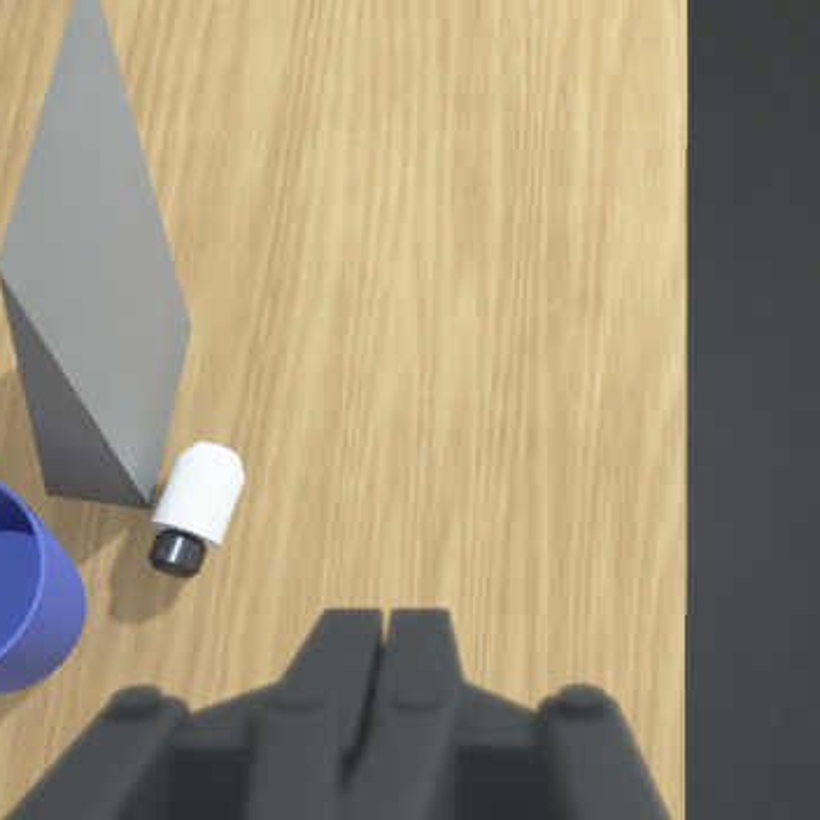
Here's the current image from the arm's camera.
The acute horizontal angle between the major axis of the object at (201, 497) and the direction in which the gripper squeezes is 74°.
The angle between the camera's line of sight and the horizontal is 71°.
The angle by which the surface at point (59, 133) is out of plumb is 0°.
